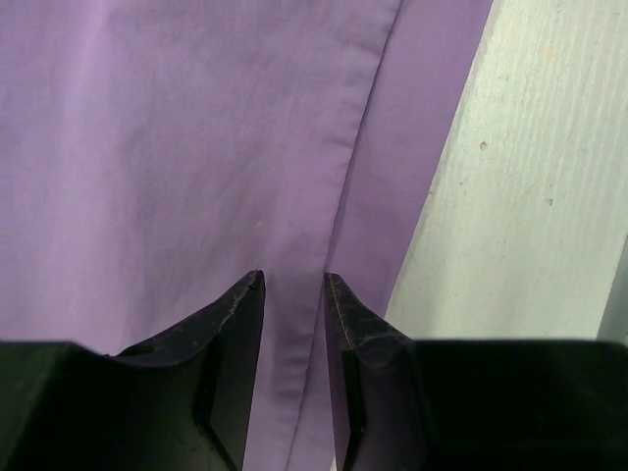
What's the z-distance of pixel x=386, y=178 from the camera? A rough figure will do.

Around 15 cm.

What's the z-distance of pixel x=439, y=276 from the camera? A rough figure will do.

Around 17 cm.

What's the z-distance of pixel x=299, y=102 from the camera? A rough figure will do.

Around 14 cm.

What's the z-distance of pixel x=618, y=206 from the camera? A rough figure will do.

Around 16 cm.

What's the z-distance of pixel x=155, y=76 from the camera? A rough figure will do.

Around 14 cm.

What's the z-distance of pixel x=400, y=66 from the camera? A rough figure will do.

Around 14 cm.

